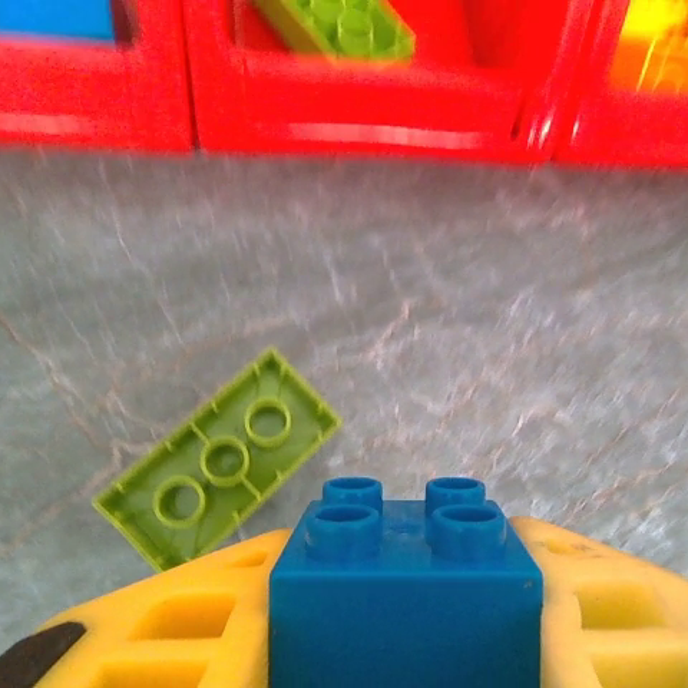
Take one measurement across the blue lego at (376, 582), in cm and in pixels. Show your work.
True size ≈ 3.2 cm
Edges: (270, 582), (543, 582)
Apparent size = 543 − 270 = 273 px
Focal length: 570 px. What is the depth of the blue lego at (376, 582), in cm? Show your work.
Distance = focal length × true size / apparent size = 570 × 3.2 / 273 = 6.7 cm
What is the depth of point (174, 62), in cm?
15.5
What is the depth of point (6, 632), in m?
0.16
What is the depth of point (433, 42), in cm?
23.3
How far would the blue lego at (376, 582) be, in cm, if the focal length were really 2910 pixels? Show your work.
Distance = focal length × true size / apparent size = 2910 × 3.2 / 273 = 34.1 cm
